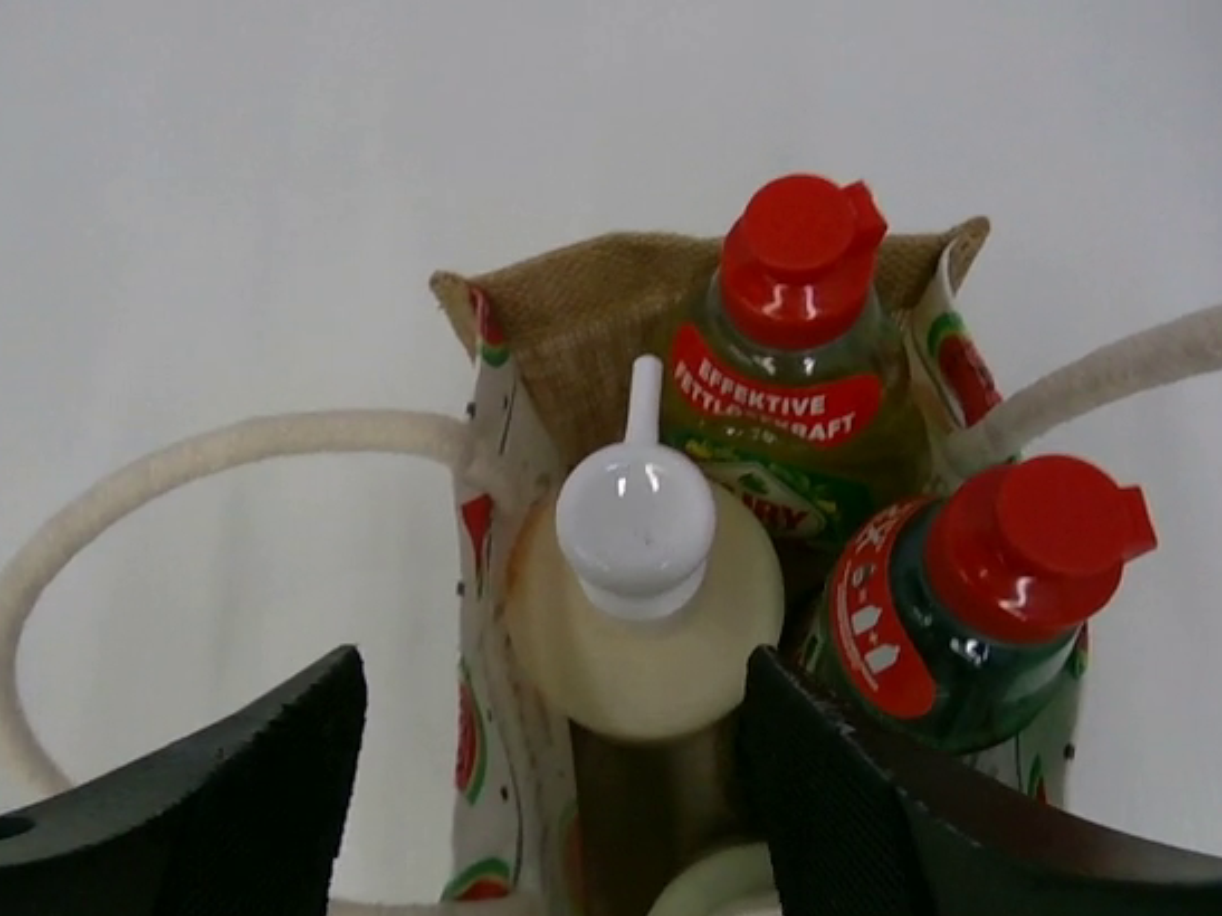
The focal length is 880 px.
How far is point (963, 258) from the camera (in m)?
0.210
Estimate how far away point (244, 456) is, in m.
0.200
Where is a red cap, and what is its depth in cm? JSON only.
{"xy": [1033, 537], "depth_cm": 13.5}
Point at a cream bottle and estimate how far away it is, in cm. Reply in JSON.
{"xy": [646, 581], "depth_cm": 16.4}
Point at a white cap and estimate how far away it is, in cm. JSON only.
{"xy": [635, 519], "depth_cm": 16.2}
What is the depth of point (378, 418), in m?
0.203
